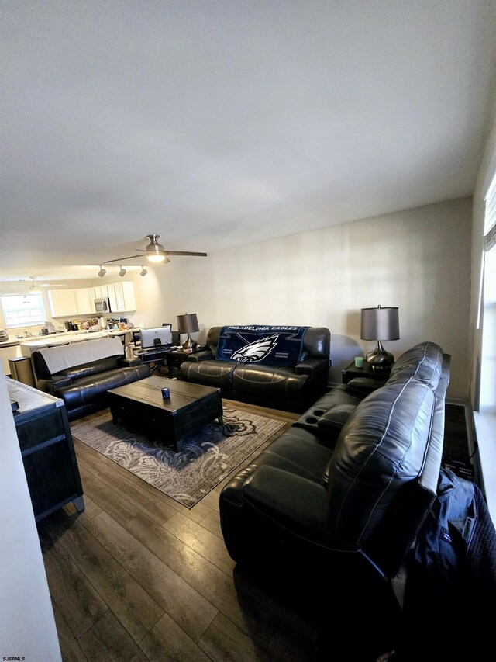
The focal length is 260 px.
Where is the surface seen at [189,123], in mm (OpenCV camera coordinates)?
(-298, -1053, 1315)

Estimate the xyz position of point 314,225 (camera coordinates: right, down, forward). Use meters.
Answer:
(0.92, -1.46, 3.59)

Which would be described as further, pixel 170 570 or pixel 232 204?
pixel 232 204

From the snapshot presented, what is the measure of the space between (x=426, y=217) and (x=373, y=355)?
1.73 m

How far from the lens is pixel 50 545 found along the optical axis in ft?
5.46

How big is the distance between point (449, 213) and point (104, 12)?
3.46m

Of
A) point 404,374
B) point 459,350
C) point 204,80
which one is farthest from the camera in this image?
point 459,350

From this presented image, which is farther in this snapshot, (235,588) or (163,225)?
(163,225)

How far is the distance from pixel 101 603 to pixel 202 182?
2.67m

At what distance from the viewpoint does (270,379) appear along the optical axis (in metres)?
3.45

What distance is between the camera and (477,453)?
1.71 m

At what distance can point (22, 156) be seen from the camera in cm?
147

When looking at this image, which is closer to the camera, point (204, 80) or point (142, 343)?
point (204, 80)

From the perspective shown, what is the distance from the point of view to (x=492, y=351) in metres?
1.85

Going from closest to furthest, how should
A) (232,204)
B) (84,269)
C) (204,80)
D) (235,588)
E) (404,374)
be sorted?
(204,80), (235,588), (404,374), (232,204), (84,269)

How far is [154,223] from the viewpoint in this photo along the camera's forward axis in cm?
296

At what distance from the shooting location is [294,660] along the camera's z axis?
1079mm

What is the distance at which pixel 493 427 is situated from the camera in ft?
5.84

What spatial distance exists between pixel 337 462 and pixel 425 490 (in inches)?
11.5

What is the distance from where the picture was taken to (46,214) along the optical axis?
7.88ft

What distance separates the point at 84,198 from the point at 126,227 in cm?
90

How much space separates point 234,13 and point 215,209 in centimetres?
189

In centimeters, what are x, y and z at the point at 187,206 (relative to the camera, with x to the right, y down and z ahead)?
(-58, -121, 250)
